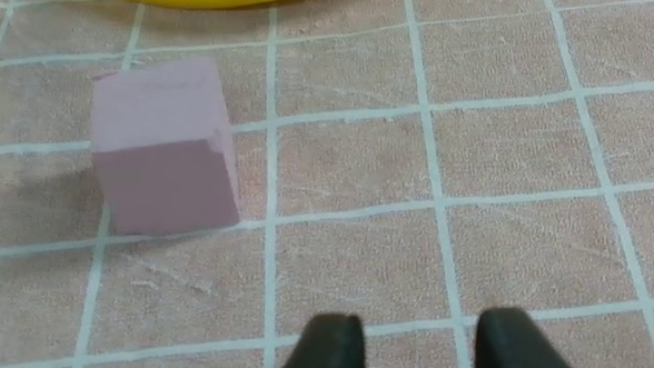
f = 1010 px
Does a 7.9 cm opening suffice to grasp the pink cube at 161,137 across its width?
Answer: Yes.
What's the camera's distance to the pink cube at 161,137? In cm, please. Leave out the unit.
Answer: 26.2
